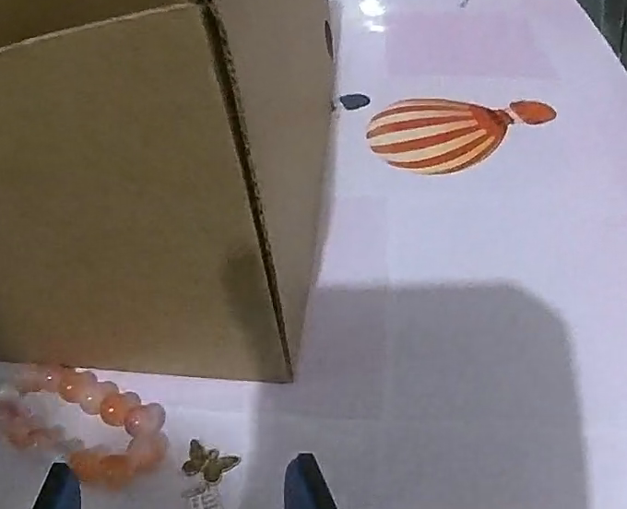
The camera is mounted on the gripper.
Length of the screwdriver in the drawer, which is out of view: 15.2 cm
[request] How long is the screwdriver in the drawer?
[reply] The screwdriver in the drawer is 15.2 cm long.
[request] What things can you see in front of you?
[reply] I can see a brown box, a string of orange and pink beads, a small butterfly charm and a white surface with a striped balloon-shaped print, plus my dark gripper tips.
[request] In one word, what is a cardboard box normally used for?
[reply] Storage
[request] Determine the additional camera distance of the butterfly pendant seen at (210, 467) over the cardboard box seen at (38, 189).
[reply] By about 3.3 cm.
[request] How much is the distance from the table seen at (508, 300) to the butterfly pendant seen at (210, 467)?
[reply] Looks like 10.7 cm.
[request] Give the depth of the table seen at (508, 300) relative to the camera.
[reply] The table seen at (508, 300) sits about 17.8 cm away.
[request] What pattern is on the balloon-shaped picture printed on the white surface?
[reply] Orange and cream stripes
